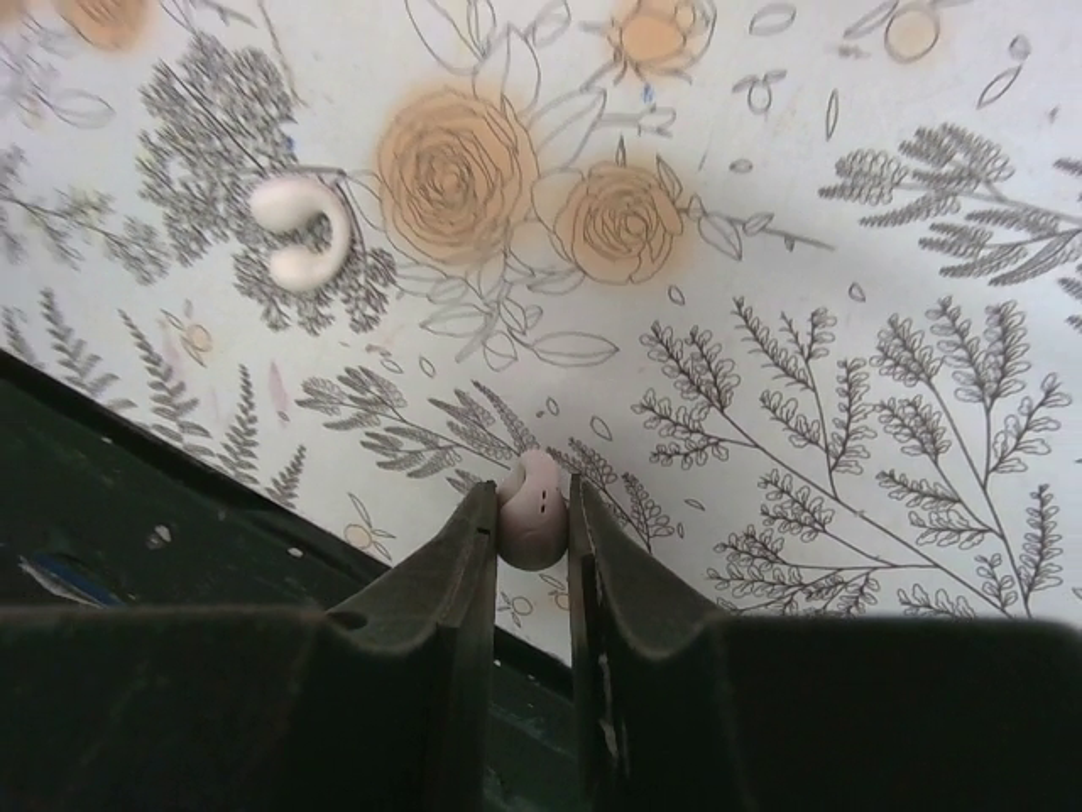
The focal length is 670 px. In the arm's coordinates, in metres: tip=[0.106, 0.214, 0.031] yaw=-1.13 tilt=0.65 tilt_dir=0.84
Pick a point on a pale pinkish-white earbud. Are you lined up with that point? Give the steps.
Pale pinkish-white earbud: at (531, 545)
Spot straight below the gripper: (535, 498)
Gap right in the picture: about 0.004 m
Gap up in the picture: about -0.004 m
Picture right, in the arm's axes = (cos(yaw), sin(yaw)) = (cos(-1.13), sin(-1.13)) = (0.427, -0.904)
Picture up, in the arm's axes = (-sin(yaw), cos(yaw)) = (0.904, 0.427)
Move = gap right * picture right + gap up * picture up = 0.004 * (0.427, -0.904) + (-0.004) * (0.904, 0.427) = (-0.002, -0.005) m
Goal = tip + move = (0.106, 0.214) + (-0.002, -0.005) = (0.104, 0.209) m
Length of the move = sqrt((-0.002)^2 + (-0.005)^2) = 0.005 m
Lined up (within 0.02 m)? 0.005 < 0.02, so yes
